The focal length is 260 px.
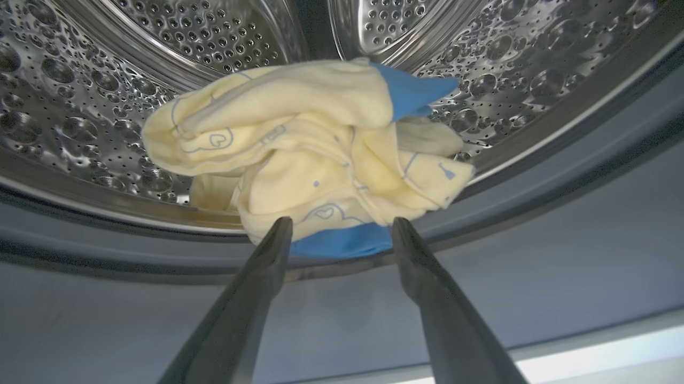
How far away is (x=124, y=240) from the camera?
0.116m

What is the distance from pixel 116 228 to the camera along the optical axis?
0.381ft

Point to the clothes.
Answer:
(300, 138)

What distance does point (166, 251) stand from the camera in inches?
5.00

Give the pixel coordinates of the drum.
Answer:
[80, 80]

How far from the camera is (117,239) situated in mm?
115

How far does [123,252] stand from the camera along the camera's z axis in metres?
0.114

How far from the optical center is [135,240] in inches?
4.69
